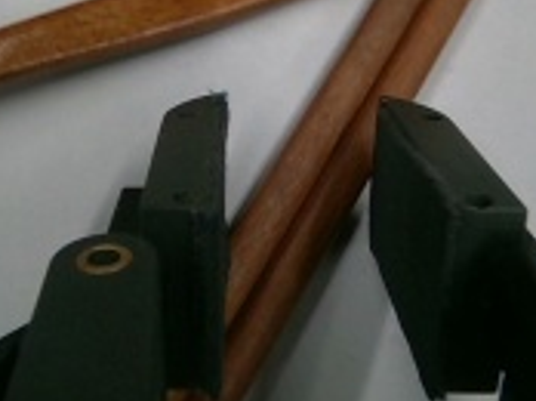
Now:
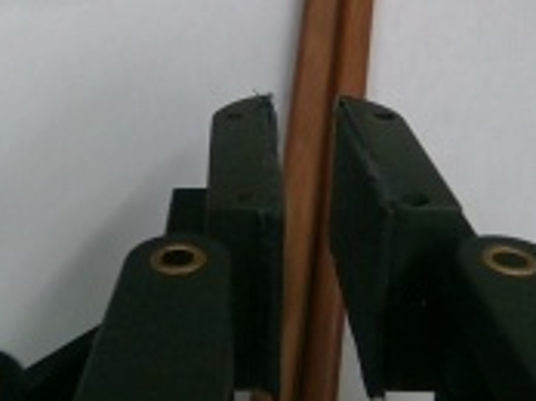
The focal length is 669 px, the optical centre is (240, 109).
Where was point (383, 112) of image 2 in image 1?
on the gripper
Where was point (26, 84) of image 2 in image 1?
out of view
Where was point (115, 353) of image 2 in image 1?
on the gripper
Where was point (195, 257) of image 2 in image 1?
on the gripper
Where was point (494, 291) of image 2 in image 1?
on the gripper
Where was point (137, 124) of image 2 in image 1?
out of view
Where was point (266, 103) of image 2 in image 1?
on the gripper
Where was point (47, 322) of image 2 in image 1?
out of view
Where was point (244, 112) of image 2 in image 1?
on the gripper
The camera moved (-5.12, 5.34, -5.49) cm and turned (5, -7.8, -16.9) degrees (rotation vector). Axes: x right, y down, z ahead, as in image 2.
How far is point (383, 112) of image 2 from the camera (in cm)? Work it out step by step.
Same point in image 1: it moves with the camera, so can't triangulate
Depth by eye ~ 9.6 cm
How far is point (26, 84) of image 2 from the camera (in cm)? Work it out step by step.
Same point in image 1: out of view, so can't triangulate
Depth by eye ~ 14.6 cm
